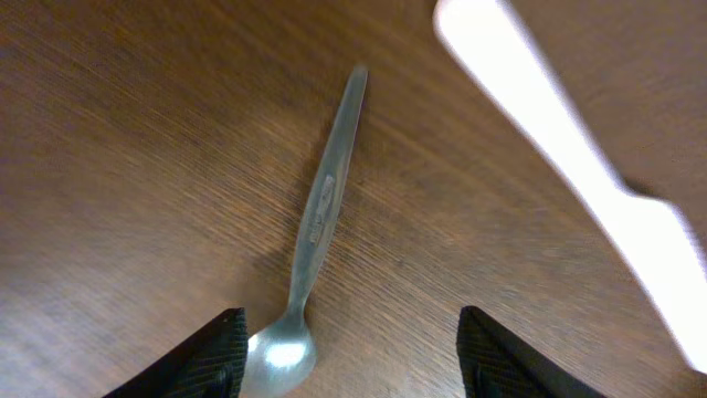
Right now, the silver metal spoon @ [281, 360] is 6.0 centimeters from the gripper tips.
